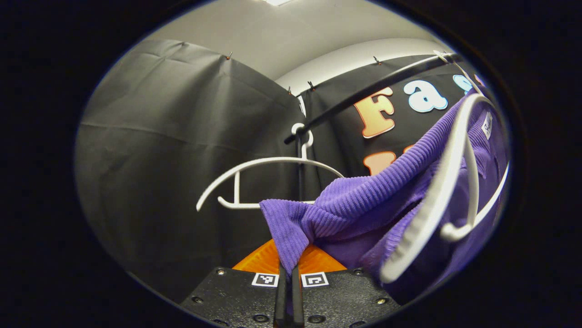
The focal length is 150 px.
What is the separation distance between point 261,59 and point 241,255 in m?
2.569

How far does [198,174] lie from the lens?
1.209 ft

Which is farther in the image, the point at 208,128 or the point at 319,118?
the point at 208,128

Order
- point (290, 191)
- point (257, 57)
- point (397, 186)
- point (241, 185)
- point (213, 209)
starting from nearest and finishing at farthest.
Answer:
point (397, 186) < point (213, 209) < point (241, 185) < point (290, 191) < point (257, 57)

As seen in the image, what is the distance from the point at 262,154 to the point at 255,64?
216.4 cm

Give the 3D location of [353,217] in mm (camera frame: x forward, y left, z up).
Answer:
(101, -49, -46)

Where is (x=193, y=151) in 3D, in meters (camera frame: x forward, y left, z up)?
(0.370, 0.299, 0.050)

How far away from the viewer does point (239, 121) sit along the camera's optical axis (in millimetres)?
554

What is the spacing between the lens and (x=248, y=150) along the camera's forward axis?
0.550 metres

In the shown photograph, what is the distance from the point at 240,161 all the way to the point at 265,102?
0.448 m

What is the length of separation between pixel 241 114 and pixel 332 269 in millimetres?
648

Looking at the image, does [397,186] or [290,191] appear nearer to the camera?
[397,186]

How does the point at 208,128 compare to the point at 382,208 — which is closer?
the point at 382,208

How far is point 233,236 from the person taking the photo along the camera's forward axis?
0.379 m

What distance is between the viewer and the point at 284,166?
0.686 metres

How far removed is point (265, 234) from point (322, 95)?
1.011 meters

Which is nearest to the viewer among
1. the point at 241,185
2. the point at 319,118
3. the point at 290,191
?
the point at 319,118

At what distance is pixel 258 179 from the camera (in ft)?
1.777

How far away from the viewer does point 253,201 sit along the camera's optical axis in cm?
48.8

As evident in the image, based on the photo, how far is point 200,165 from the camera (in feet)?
1.247

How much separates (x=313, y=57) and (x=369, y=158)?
222.0 centimetres

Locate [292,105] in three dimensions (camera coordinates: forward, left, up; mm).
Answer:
(985, -13, 506)

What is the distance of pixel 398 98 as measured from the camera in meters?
0.520
